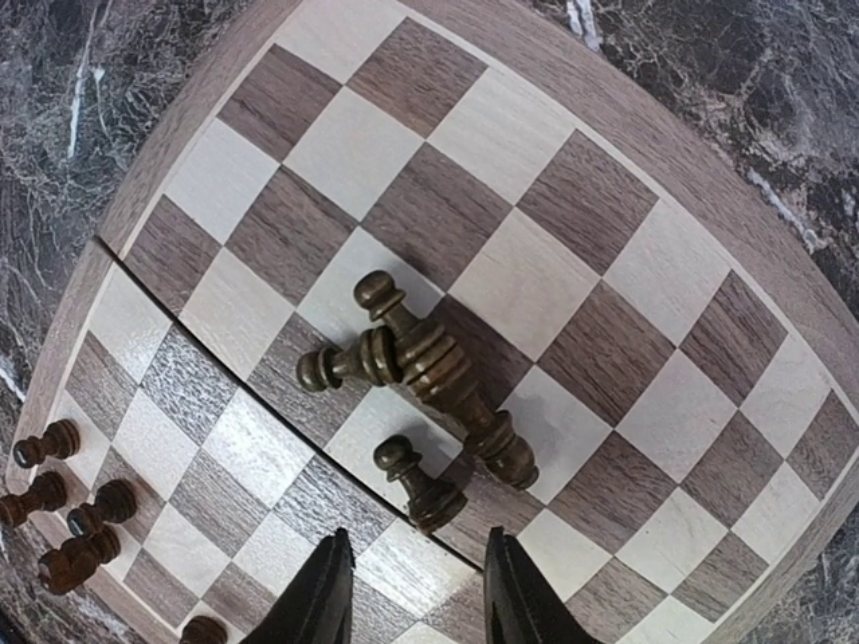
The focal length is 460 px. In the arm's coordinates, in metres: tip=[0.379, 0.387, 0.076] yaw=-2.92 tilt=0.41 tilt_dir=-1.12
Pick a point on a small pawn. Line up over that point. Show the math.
Small pawn: pixel (436, 502)
Where the gripper would land: (425, 517)
Offset right in the picture ≈ 0.003 m
Offset up in the picture ≈ 0.004 m
Picture right, in the arm's axes = (cos(yaw), sin(yaw)) = (cos(-2.92), sin(-2.92)) = (-0.976, -0.220)
Picture up, in the arm's axes = (-sin(yaw), cos(yaw)) = (0.220, -0.976)
Move = offset right × picture right + offset up × picture up = 0.003 × (-0.976, -0.220) + 0.004 × (0.220, -0.976) = (-0.002, -0.005) m
Target = tip + move = (0.379, 0.387) + (-0.002, -0.005) = (0.377, 0.382) m
Length of the move = √((-0.002)² + (-0.005)²) = 0.005 m
Lined up before moving (within 0.02 m)? 0.005 < 0.02, so yes
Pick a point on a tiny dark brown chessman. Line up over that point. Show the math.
Tiny dark brown chessman: pixel (61, 439)
Where the gripper would land: (425, 517)
Offset right in the picture ≈ -0.138 m
Offset up in the picture ≈ 0.006 m
Picture right, in the arm's axes = (cos(yaw), sin(yaw)) = (cos(-2.92), sin(-2.92)) = (-0.976, -0.220)
Picture up, in the arm's axes = (-sin(yaw), cos(yaw)) = (0.220, -0.976)
Move = offset right × picture right + offset up × picture up = -0.138 × (-0.976, -0.220) + 0.006 × (0.220, -0.976) = (0.136, 0.025) m
Target = tip + move = (0.379, 0.387) + (0.136, 0.025) = (0.515, 0.412) m
Length of the move = √(0.136² + 0.025²) = 0.138 m
Lined up before moving (within 0.02 m)? 0.138 ≥ 0.02, so no
